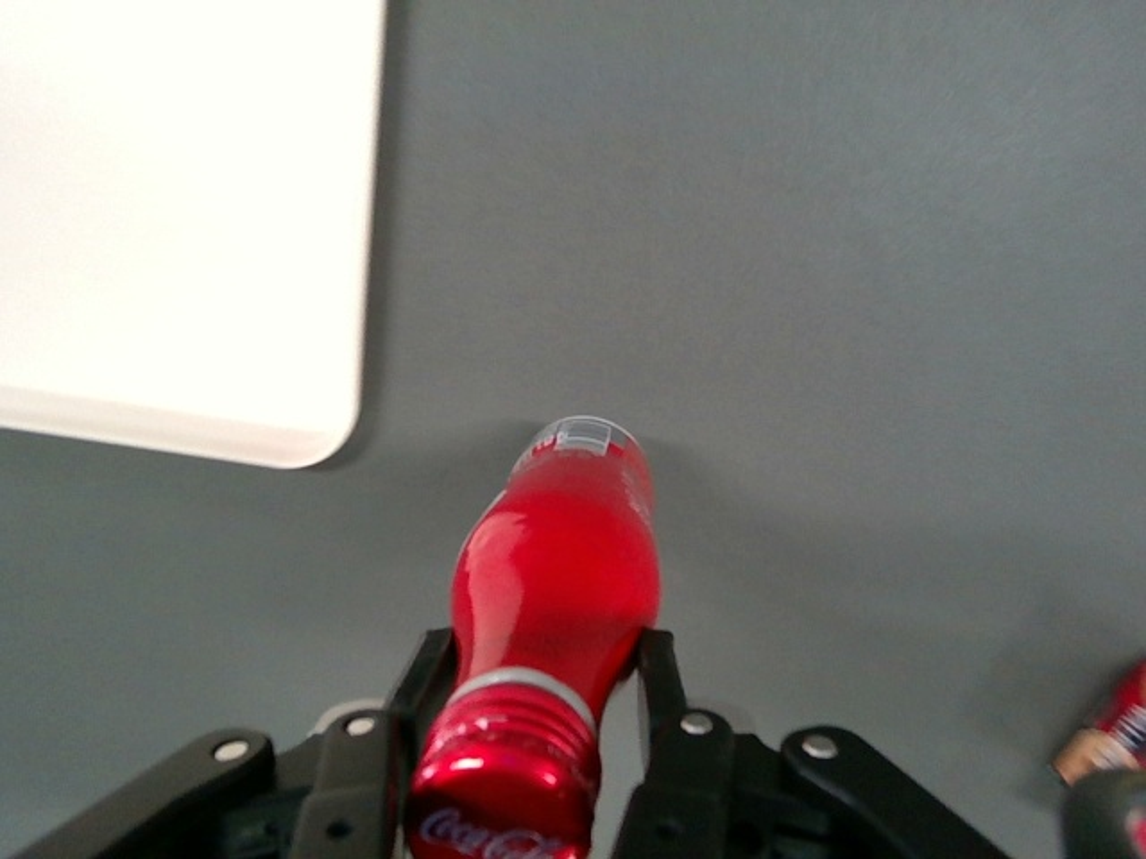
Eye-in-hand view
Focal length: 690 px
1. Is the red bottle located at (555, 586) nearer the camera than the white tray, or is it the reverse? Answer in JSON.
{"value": "red bottle"}
